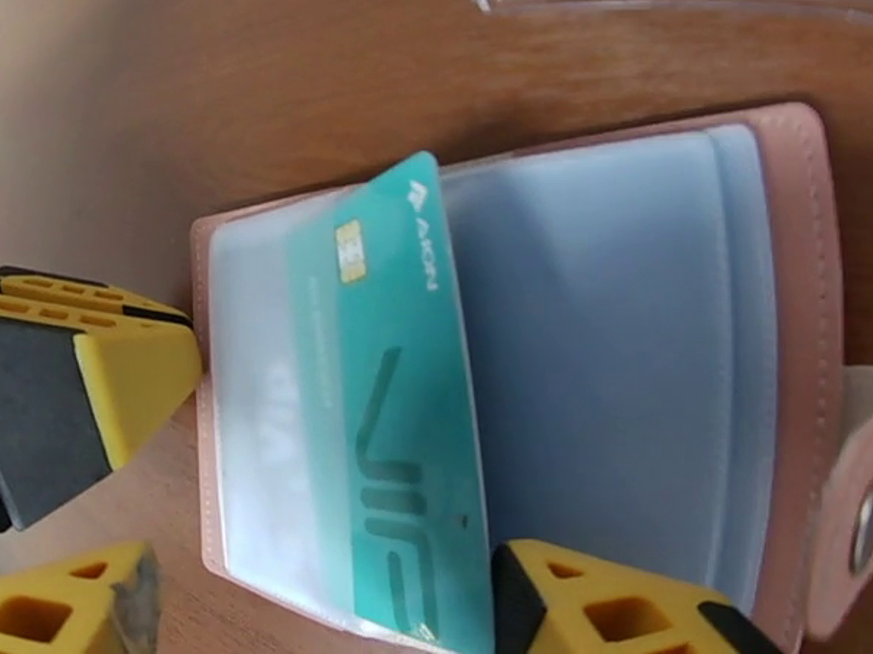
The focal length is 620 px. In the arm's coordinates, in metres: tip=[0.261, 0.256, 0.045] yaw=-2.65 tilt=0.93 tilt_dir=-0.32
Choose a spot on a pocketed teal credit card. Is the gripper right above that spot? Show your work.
Pocketed teal credit card: at (395, 470)
Where the gripper would land: (427, 528)
Offset right in the picture: about -0.009 m
Offset up in the picture: about 0.011 m
Picture right, in the arm's axes = (cos(yaw), sin(yaw)) = (cos(-2.65), sin(-2.65)) = (-0.882, -0.472)
Picture up, in the arm's axes = (-sin(yaw), cos(yaw)) = (0.472, -0.882)
Move = offset right * picture right + offset up * picture up = -0.009 * (-0.882, -0.472) + 0.011 * (0.472, -0.882) = (0.013, -0.005) m
Goal = tip + move = (0.261, 0.256) + (0.013, -0.005) = (0.274, 0.251) m
Distance to move = sqrt(0.013^2 + (-0.005)^2) = 0.014 m
Lined up (within 0.02 m)? 0.014 < 0.02, so yes
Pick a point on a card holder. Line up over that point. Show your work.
Card holder: at (802, 584)
Where the gripper would land: (427, 528)
Offset right in the picture: about 0.069 m
Offset up in the picture: about -0.012 m
Picture right, in the arm's axes = (cos(yaw), sin(yaw)) = (cos(-2.65), sin(-2.65)) = (-0.882, -0.472)
Picture up, in the arm's axes = (-sin(yaw), cos(yaw)) = (0.472, -0.882)
Move = offset right * picture right + offset up * picture up = 0.069 * (-0.882, -0.472) + (-0.012) * (0.472, -0.882) = (-0.067, -0.022) m
Goal = tip + move = (0.261, 0.256) + (-0.067, -0.022) = (0.194, 0.234) m
Distance to move = sqrt((-0.067)^2 + (-0.022)^2) = 0.071 m
Lined up already (within 0.02 m)? 0.071 >= 0.02, so no
